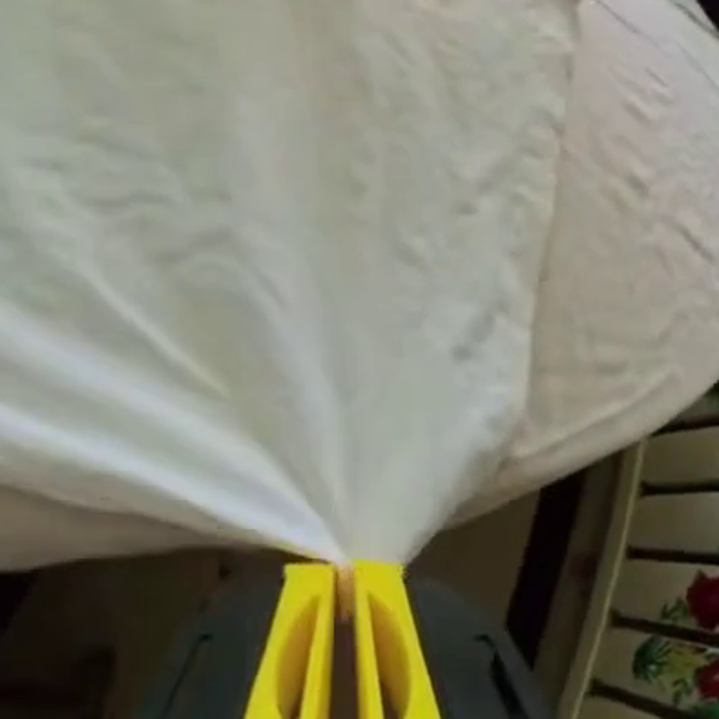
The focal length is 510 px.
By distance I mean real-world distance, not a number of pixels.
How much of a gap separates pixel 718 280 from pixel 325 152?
1.185ft

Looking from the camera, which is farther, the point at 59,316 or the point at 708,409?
the point at 708,409

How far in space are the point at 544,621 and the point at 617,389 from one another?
108.3 centimetres

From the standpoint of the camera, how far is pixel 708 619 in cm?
70.9

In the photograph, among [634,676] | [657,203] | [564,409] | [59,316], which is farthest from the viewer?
[634,676]

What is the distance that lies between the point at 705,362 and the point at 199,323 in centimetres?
37.3

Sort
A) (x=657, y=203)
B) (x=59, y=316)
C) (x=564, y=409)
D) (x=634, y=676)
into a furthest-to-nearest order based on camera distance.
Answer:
(x=634, y=676), (x=657, y=203), (x=564, y=409), (x=59, y=316)

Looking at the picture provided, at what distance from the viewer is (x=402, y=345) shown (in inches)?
9.99

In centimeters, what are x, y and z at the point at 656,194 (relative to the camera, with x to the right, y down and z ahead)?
(24.2, -15.8, 40.5)

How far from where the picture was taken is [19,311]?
192 mm

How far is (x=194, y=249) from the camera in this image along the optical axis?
23.1cm

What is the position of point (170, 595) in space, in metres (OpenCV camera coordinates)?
(-0.425, 0.494, 0.995)

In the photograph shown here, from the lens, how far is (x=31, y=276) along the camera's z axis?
7.88 inches

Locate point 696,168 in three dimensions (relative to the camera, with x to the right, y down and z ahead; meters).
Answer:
(0.325, -0.220, 0.463)

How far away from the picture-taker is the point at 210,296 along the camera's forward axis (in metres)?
0.226

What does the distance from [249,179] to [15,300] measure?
12.0cm

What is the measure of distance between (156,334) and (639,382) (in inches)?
11.61

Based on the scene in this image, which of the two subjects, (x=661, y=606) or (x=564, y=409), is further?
(x=661, y=606)

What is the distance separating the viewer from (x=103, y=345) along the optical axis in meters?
0.199

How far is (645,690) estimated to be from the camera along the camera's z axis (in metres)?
0.728

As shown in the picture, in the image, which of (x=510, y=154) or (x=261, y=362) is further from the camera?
(x=510, y=154)

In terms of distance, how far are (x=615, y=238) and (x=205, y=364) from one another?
0.983ft

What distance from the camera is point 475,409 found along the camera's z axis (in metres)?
0.255
